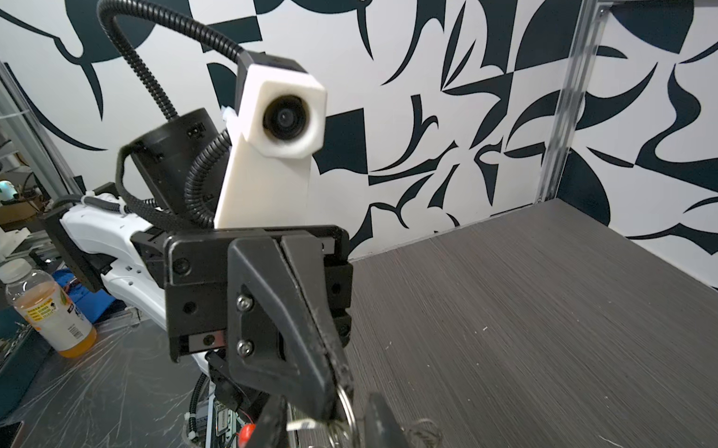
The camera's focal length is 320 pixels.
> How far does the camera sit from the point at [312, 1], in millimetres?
The point at [312, 1] sits about 505 mm away.
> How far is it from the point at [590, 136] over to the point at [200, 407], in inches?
Somewhere around 36.3 in.
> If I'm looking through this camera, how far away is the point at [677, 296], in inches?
It's roughly 22.7 in from the lens.
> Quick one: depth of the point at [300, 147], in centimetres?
I'd say 14.6 cm.
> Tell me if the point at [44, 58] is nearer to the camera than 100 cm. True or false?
True
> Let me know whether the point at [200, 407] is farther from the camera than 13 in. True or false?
True
